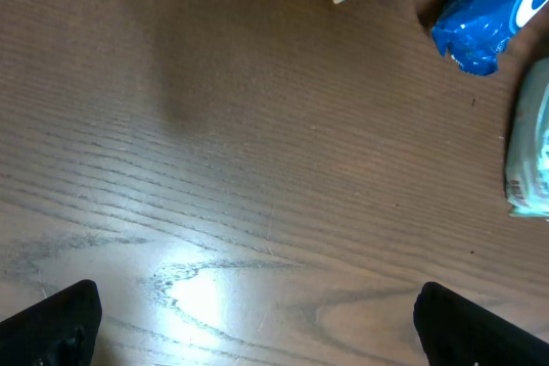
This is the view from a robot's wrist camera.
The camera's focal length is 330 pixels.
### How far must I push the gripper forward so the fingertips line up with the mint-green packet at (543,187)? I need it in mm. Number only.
137

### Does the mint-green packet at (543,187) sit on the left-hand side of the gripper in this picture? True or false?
false

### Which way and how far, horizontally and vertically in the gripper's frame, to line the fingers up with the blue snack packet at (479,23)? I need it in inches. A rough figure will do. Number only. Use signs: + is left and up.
-5, 3

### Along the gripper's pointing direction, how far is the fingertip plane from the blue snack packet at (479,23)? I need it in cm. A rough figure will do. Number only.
13

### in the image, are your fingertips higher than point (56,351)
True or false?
true

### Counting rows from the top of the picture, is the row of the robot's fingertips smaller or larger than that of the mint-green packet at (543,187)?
larger

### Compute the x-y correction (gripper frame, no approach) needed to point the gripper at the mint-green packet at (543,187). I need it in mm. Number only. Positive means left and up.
-204, -33

